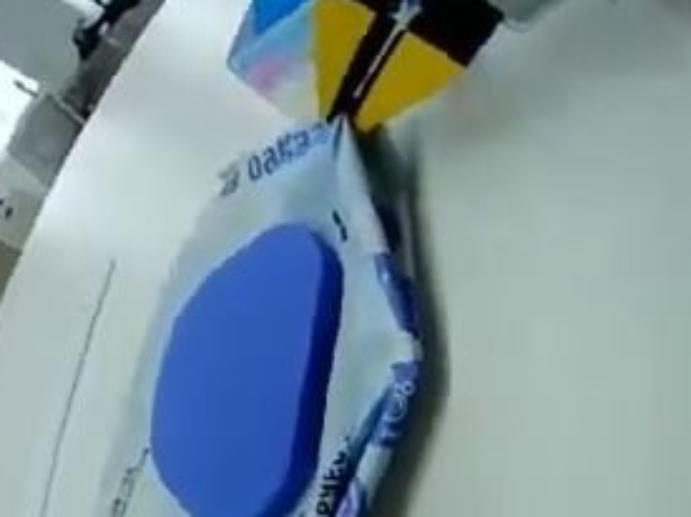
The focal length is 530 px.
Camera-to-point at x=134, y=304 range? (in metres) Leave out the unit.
0.319

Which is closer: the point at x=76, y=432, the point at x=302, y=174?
point at x=302, y=174

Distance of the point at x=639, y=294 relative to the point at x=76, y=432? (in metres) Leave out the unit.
0.322

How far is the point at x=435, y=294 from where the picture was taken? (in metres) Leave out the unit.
0.159

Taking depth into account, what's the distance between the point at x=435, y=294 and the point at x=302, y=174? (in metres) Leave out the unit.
0.075

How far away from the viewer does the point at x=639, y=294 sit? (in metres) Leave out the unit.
0.116

